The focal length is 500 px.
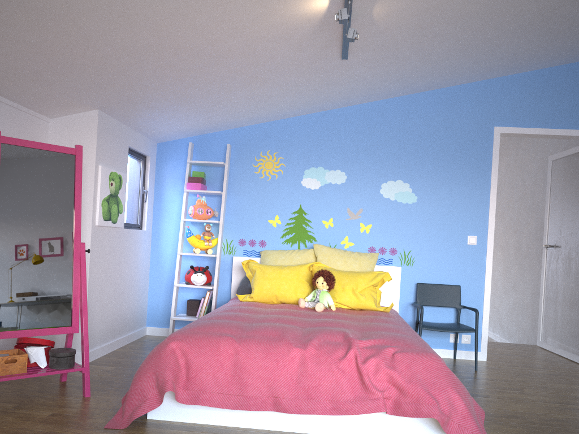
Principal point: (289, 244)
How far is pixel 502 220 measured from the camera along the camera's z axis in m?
7.36

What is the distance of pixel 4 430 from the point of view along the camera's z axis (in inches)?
93.0

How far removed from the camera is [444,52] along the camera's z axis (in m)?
3.65

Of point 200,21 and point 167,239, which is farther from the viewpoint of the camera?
point 167,239

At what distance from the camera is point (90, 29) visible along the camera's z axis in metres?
2.47

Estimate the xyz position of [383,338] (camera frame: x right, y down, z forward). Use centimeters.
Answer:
(52, 52, 277)

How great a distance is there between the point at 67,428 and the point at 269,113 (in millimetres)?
3021

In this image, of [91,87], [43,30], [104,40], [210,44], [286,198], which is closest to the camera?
[43,30]

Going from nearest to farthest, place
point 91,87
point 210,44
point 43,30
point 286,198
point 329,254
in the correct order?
point 43,30
point 210,44
point 91,87
point 329,254
point 286,198

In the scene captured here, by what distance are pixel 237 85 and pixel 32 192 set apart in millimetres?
1564

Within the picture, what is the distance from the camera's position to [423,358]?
8.41 ft

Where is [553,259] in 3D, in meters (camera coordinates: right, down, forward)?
(2.76, 0.16, 5.24)

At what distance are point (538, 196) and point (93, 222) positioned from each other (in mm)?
5125

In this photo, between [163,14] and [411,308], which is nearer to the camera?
[163,14]

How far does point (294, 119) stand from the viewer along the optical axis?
15.4 feet

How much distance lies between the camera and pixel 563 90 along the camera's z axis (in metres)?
4.50

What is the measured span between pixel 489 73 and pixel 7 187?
387 cm

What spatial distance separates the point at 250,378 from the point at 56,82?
6.92 ft

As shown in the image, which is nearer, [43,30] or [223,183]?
[43,30]

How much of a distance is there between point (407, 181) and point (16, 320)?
3.33 m

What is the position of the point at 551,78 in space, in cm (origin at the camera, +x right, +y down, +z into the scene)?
(236, -149, 450)

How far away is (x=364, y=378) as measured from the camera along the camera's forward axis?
2.46 meters

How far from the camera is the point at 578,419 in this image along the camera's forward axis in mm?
3041
